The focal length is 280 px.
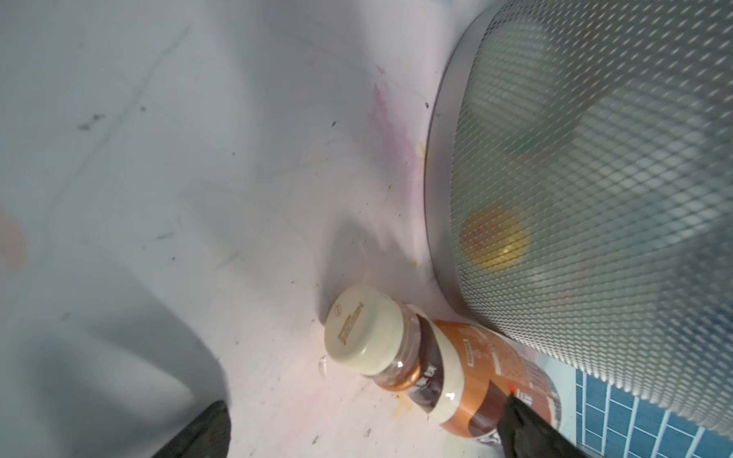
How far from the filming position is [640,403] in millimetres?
519

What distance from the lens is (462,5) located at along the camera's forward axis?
0.167 meters

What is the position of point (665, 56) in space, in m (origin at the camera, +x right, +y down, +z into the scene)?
(0.090, -0.048, 0.089)

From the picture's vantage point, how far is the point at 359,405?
142 mm

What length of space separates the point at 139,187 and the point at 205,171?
17 mm

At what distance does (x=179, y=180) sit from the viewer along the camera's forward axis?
8.3 cm

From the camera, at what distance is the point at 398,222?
0.149m

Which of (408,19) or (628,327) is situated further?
(408,19)

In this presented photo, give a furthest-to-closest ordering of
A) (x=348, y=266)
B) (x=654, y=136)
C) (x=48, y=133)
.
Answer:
(x=348, y=266) > (x=654, y=136) > (x=48, y=133)

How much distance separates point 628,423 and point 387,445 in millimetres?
736

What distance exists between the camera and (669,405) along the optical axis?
117 millimetres

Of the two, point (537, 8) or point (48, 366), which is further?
point (537, 8)

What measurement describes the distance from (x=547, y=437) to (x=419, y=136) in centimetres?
13.0

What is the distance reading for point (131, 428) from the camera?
0.258ft

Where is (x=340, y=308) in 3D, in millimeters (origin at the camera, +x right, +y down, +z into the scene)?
(-11, 31, 113)

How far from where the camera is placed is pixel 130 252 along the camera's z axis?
0.076 meters

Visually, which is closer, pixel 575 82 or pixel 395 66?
pixel 575 82

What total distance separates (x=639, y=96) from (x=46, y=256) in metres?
0.171

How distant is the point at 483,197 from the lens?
0.432 feet

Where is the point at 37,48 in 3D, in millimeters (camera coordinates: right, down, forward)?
(-73, -38, 64)

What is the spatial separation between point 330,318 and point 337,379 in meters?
0.036

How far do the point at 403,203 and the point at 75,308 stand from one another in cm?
12.8

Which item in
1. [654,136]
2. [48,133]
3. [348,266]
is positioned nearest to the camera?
[48,133]
